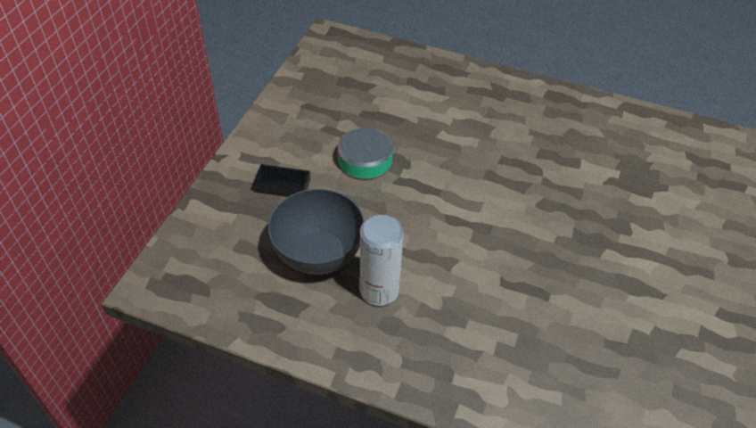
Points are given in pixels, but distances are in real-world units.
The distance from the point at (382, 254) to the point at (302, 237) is 8 in.
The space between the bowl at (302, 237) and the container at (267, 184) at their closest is 2 in.
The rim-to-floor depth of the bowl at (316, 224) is 2 in.
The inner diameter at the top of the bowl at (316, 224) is 5 in.
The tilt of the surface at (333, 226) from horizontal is 46 degrees.
